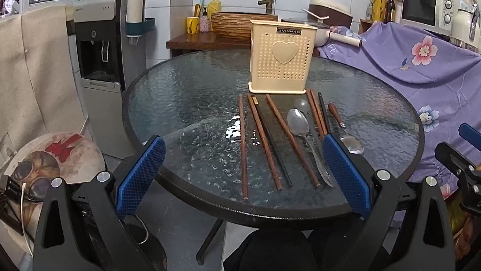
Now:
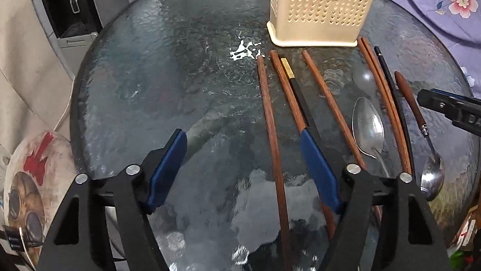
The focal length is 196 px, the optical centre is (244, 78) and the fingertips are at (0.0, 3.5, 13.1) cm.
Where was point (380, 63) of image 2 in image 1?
[318, 100]
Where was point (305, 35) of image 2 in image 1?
[269, 86]
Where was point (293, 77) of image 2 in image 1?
[257, 104]
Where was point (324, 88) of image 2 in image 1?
[276, 112]
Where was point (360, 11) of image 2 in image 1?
[302, 69]
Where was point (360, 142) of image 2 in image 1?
[291, 130]
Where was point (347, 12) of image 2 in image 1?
[293, 71]
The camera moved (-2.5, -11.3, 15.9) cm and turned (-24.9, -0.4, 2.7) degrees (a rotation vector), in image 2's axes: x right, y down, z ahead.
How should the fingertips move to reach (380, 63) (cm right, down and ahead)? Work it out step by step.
Match in image 1: (318, 100)
Lens distortion: too large to triangulate
Depth by eye ≈ 23.0 cm
Right of the camera ≈ 19.3 cm
Down from the camera ≈ -2.1 cm
Offset = (right, down, depth) - fingertips = (19.3, -2.1, 23.0) - (0.0, 3.5, 13.1) = (19.3, -5.6, 9.9) cm
Is that point where the fingertips would close? no
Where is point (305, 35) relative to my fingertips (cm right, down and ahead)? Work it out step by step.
Match in image 1: (269, 86)
Lens distortion: too large to triangulate
Depth by eye ≈ 24.2 cm
Right of the camera ≈ 7.9 cm
Down from the camera ≈ -5.7 cm
Offset = (right, down, depth) - fingertips = (7.9, -5.7, 24.2) - (0.0, 3.5, 13.1) = (7.9, -9.2, 11.1) cm
Is that point where the fingertips would close? no
